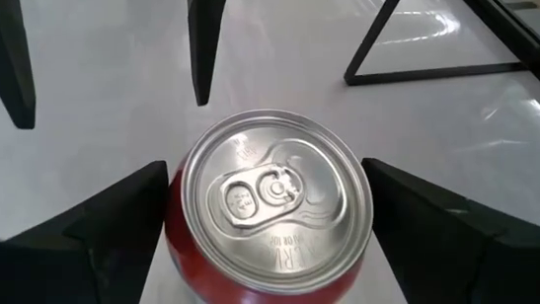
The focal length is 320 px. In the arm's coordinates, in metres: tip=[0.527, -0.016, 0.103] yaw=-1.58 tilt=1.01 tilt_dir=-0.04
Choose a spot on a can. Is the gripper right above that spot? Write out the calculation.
Can: at (270, 213)
Going straight down, the gripper lands at: (265, 180)
Error right in the picture ≈ -0.003 m
Error up in the picture ≈ -0.021 m
Picture right, in the arm's axes = (cos(yaw), sin(yaw)) = (cos(-1.58), sin(-1.58)) = (-0.009, -1.000)
Picture up, in the arm's axes = (-sin(yaw), cos(yaw)) = (1.000, -0.009)
Move = error right × picture right + error up × picture up = -0.003 × (-0.009, -1.000) + (-0.021) × (1.000, -0.009) = (-0.021, 0.003) m
Target = tip + move = (0.527, -0.016) + (-0.021, 0.003) = (0.506, -0.013) m
Length of the move = √((-0.021)² + 0.003²) = 0.021 m
Lined up (within 0.02 m)? 0.021 ≥ 0.02, so no
